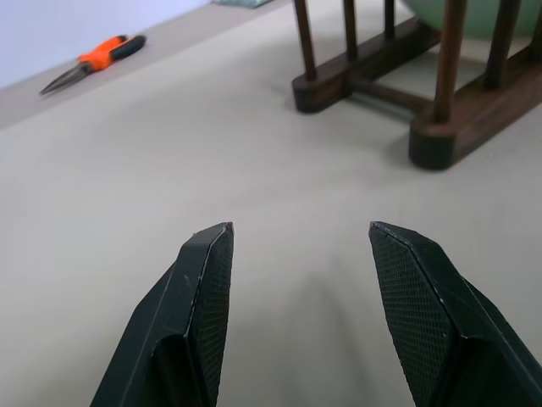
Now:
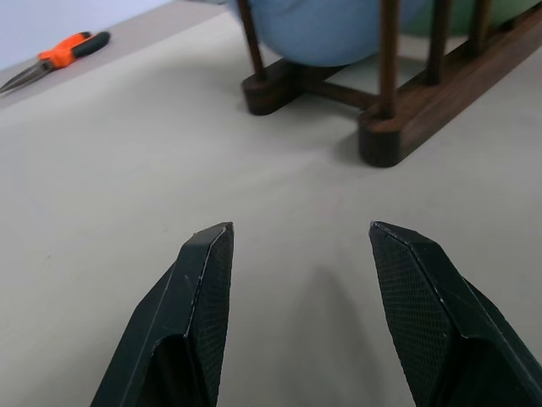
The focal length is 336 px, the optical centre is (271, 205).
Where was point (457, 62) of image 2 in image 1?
[515, 65]
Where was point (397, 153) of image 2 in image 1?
[449, 158]
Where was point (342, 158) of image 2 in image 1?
[391, 162]
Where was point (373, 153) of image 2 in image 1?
[423, 157]
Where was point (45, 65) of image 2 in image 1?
[84, 68]
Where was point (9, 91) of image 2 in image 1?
[50, 93]
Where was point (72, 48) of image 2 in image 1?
[110, 51]
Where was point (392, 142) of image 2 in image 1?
[445, 146]
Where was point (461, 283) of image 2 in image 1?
on the gripper
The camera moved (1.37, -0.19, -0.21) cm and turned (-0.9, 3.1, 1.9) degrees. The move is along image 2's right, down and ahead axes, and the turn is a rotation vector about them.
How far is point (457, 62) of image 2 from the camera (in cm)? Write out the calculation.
In image 1: (515, 65)
Lens distortion: small
Without the rotation = (515, 65) rotated by (0.9, -3.1, -1.9) degrees = (485, 56)
Shift in x = 485 − 457 = 28 px
Pixels from centre = 485 − 271 = 214 px
Depth = (focal length × move right − pixels from centre × move ahead) ÷ shift = (336 × 1.37 − 214 × (-0.21)) ÷ 28 = (460.32 − (-44.94)) ÷ 28 = 505.26 ÷ 28 = 18.0 cm
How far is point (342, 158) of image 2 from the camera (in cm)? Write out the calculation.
In image 1: (391, 162)
Lens distortion: small
Without the rotation = (391, 162) rotated by (0.9, -3.1, -1.9) degrees = (370, 154)
Shift in x = 370 − 342 = 28 px
Pixels from centre = 370 − 271 = 99 px
Depth = (focal length × move right − pixels from centre × move ahead) ÷ shift = (336 × 1.37 − 99 × (-0.21)) ÷ 28 = (460.32 − (-20.79)) ÷ 28 = 481.11 ÷ 28 = 17.2 cm
